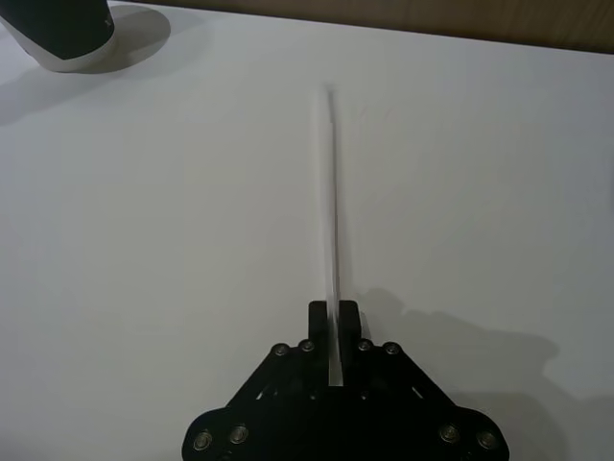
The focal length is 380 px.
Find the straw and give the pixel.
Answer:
(332,211)

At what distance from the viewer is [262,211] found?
0.216 metres

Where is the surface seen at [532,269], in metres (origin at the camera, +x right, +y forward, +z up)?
(0.120, 0.200, -0.021)

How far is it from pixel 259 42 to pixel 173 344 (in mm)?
237

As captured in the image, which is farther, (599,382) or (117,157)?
(117,157)

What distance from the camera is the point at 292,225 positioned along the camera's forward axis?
0.212 meters

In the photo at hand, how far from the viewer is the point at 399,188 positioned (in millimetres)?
226

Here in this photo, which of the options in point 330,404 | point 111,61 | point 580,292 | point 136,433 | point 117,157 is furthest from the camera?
point 111,61

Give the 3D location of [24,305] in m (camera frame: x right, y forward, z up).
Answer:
(-0.142, 0.186, -0.038)

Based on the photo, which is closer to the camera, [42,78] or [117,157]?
[117,157]

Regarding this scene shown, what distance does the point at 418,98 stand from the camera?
0.267 m

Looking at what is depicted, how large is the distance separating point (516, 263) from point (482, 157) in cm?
7.5

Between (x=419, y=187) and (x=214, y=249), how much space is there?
12.5cm

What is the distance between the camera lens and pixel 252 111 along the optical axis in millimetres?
257

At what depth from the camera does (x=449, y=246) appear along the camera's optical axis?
206 millimetres

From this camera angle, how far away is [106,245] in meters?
0.204

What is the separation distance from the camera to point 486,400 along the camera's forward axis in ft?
0.545

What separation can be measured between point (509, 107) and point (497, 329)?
0.544 feet
